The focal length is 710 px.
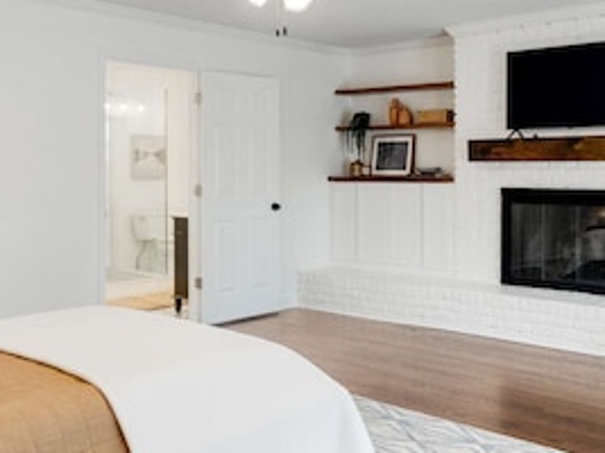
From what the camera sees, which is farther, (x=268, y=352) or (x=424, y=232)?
(x=424, y=232)

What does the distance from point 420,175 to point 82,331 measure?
3840mm

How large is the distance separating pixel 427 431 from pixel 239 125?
346 centimetres

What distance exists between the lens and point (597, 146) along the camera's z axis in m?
4.88

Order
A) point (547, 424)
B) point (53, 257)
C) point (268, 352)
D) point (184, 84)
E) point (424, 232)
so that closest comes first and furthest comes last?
point (268, 352) < point (547, 424) < point (53, 257) < point (424, 232) < point (184, 84)

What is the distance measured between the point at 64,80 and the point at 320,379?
325cm

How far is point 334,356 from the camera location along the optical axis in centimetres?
499

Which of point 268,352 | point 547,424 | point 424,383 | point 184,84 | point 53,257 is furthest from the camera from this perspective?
point 184,84

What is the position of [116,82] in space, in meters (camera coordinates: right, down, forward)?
(-2.17, -1.74, 8.78)

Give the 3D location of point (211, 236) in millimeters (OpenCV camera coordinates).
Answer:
(-719, 71, 6075)

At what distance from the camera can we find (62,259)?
519 cm

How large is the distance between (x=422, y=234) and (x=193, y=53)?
2.47 meters

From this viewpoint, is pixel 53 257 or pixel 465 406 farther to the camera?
pixel 53 257

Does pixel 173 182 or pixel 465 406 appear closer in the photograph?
pixel 465 406

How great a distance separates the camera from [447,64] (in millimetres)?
6261

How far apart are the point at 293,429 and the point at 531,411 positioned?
1.64m

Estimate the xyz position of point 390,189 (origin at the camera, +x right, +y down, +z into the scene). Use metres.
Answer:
(0.83, -0.35, 6.46)

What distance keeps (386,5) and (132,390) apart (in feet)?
11.5

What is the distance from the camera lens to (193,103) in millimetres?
5933

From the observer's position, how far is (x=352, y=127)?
22.4 ft

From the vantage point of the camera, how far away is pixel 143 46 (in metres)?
5.52

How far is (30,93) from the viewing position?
497 cm

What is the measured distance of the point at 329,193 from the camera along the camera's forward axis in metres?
6.97
